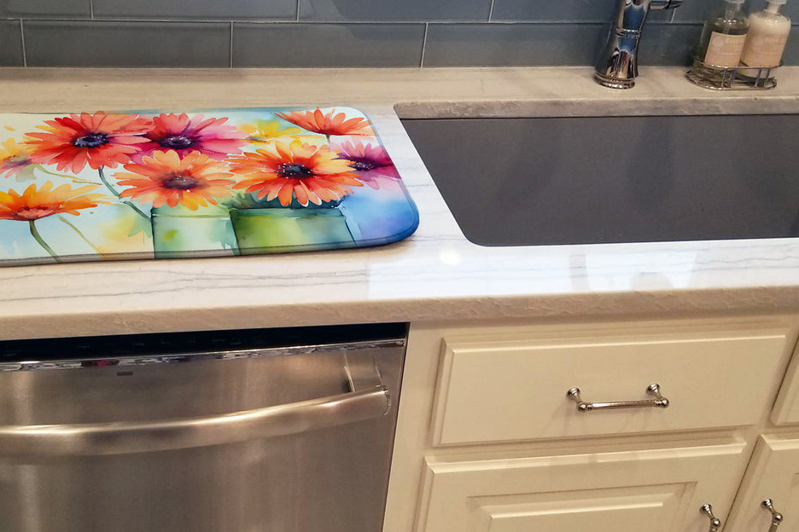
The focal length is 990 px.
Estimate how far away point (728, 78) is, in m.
1.505
